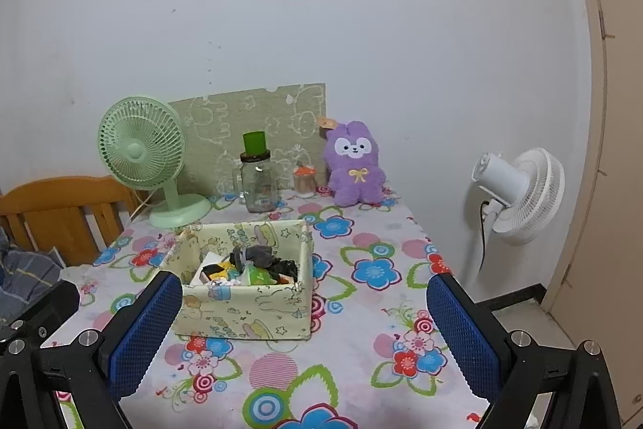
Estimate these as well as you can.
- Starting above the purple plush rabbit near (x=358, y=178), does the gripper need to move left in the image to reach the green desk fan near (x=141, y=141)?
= yes
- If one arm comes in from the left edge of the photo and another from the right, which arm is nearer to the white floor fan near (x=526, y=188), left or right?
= right
